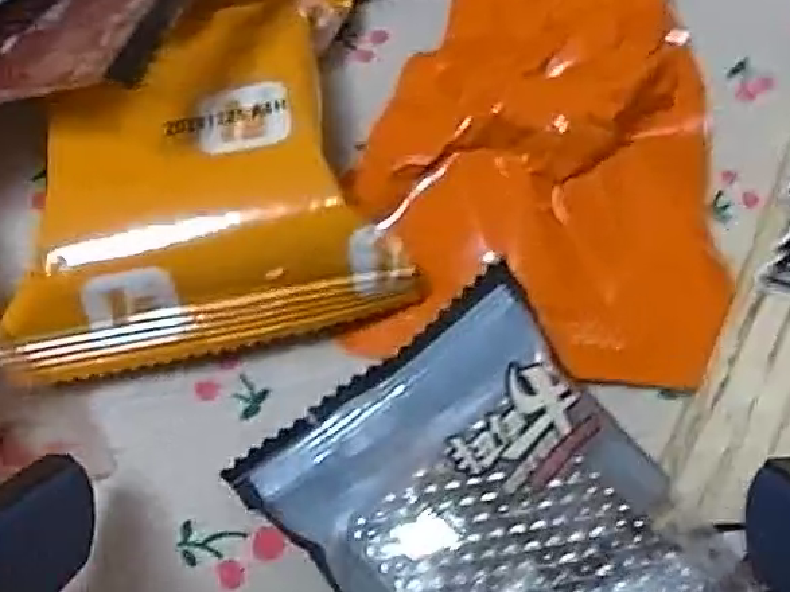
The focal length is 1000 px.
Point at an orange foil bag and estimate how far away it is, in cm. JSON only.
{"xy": [549, 141], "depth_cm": 17.9}
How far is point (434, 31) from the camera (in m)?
0.217
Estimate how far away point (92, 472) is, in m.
0.161
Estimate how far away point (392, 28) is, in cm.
21.8
